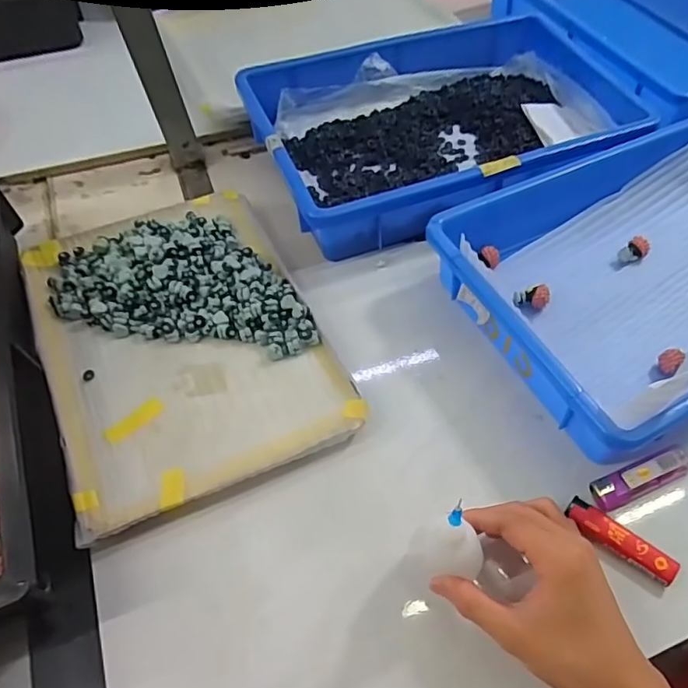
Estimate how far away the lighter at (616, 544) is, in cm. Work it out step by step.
Edge pixels: (567, 506), (675, 579)
True size ≈ 8.8 cm
Size in the image = √((675 − 567)² + (579 − 506)²) = 130 px
Focal length ≈ 530 px
Depth = focal length × true size / size in the image = 530 × 8.8 / 130 = 35.9 cm
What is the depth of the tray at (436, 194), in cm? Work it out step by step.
Edge pixels: (289, 194), (630, 96)
True size ≈ 36.5 cm
Size in the image = √((630 − 289)² + (194 − 96)²) = 355 px
Depth = focal length × true size / size in the image = 530 × 36.5 / 355 = 54.5 cm
